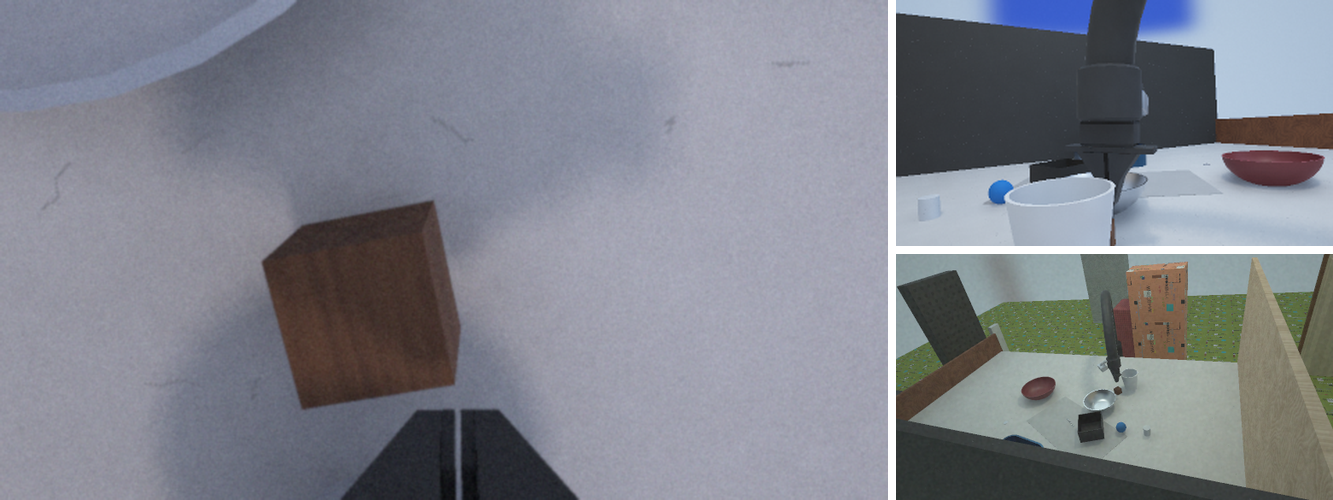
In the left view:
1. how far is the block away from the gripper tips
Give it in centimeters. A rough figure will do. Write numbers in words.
Three centimetres.
